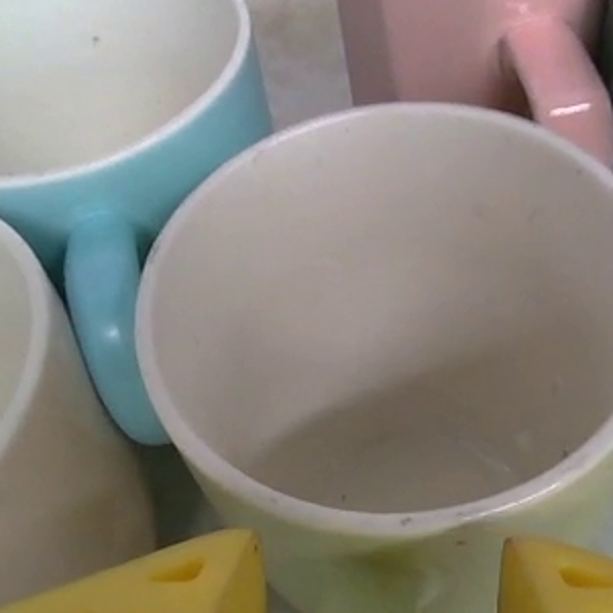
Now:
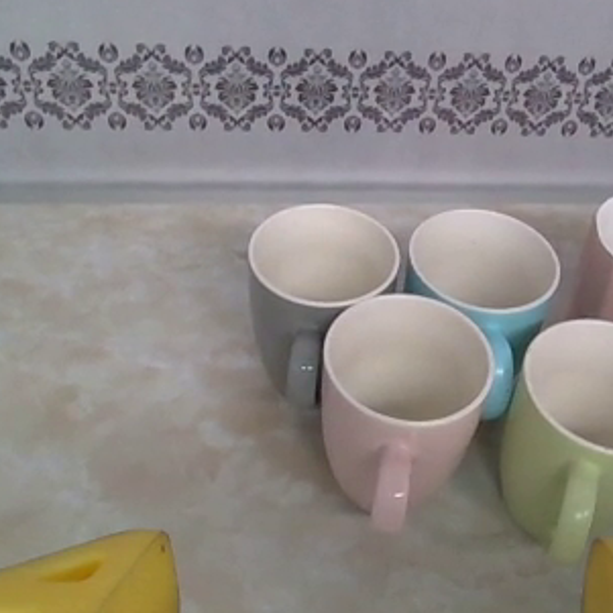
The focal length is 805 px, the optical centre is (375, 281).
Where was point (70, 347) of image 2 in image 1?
out of view
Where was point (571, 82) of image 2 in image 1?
out of view
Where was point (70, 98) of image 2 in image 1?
out of view
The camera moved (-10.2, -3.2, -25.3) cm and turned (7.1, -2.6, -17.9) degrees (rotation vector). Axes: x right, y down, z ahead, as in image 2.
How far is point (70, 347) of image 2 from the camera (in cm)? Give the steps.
Same point in image 1: out of view, so can't triangulate
Depth: about 49.3 cm
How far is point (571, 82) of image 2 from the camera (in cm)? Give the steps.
Same point in image 1: out of view, so can't triangulate
Depth: about 62.9 cm
